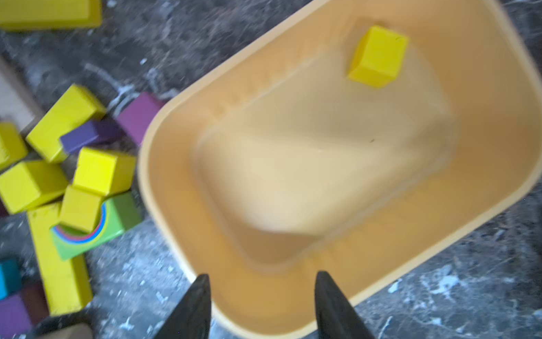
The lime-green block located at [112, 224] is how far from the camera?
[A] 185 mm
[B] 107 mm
A
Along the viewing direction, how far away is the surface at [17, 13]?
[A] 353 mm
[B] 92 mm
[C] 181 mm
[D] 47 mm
C
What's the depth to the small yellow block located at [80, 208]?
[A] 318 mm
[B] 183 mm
B
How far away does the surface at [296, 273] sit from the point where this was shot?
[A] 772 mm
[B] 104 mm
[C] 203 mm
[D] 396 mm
C
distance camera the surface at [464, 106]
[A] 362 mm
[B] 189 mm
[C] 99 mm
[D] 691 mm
B
